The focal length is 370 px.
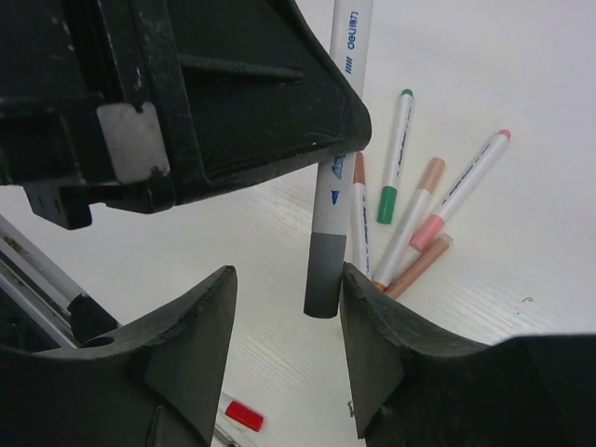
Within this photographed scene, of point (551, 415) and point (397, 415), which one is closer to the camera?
point (551, 415)

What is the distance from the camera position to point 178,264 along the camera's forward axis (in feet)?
1.132

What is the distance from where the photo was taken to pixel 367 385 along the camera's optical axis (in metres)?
0.104

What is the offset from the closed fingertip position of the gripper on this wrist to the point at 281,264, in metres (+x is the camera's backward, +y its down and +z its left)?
(-0.175, 0.014, 0.011)

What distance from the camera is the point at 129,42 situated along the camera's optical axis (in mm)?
51

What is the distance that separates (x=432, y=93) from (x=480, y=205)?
4.30 inches

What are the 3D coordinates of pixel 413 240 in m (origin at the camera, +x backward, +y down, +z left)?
(-0.299, 0.012, -0.093)

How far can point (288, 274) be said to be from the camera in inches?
12.63

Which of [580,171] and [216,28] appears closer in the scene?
[216,28]

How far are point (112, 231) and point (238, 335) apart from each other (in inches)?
6.70

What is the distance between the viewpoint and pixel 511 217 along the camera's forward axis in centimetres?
29.2

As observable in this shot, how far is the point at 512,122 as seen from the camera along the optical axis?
30.7 cm

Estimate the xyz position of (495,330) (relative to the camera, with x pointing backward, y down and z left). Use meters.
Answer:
(-0.277, 0.079, -0.149)

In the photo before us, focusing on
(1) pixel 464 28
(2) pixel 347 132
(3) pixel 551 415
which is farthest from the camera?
(1) pixel 464 28

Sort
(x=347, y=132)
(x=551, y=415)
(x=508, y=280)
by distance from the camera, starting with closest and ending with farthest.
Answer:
(x=551, y=415)
(x=347, y=132)
(x=508, y=280)

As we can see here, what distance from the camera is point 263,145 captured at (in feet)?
0.290

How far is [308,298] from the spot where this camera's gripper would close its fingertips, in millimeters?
18

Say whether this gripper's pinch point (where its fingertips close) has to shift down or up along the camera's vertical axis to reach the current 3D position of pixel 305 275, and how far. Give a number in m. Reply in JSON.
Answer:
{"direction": "down", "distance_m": 0.023}

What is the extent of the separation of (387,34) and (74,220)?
0.364 meters

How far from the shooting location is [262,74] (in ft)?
0.279

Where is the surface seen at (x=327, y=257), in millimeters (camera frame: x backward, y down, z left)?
(-133, 11, -10)

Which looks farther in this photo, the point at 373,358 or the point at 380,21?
the point at 380,21

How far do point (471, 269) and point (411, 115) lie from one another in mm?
142

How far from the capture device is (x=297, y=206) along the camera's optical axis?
0.332 m

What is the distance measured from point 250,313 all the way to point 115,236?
163mm

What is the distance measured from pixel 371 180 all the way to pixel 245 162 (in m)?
0.253

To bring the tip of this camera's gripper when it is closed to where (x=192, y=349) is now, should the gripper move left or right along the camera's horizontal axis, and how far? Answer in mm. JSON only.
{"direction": "left", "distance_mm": 23}
